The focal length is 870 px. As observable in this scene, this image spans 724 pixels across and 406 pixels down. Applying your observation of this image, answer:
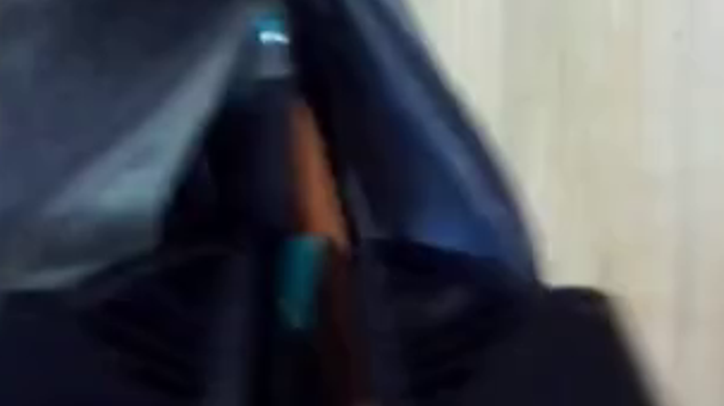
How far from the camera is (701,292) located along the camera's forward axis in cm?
36.5

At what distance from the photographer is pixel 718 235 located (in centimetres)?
37.1

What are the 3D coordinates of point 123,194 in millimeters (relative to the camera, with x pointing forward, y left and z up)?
(197, 55, 2)

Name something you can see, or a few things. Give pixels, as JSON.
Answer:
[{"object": "orange pen", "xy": [316, 206]}, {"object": "bag", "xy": [130, 122]}]

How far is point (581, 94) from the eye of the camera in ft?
1.102

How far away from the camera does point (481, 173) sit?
0.207 m

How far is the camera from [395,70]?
0.662 ft

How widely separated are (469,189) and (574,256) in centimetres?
13.8

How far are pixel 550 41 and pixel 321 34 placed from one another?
0.151m

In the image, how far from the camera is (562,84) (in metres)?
0.331

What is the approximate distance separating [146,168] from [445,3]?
147mm

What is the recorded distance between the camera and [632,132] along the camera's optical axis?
1.142 feet

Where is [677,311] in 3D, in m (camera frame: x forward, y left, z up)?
(0.358, -0.124, -0.043)

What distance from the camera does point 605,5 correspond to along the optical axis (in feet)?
1.127

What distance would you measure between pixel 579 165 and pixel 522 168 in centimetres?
2.7
